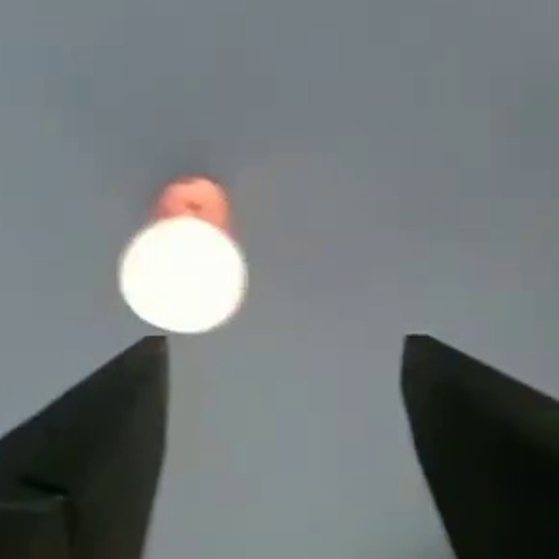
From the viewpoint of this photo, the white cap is 141 millimeters away.
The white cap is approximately 29 millimeters in width.
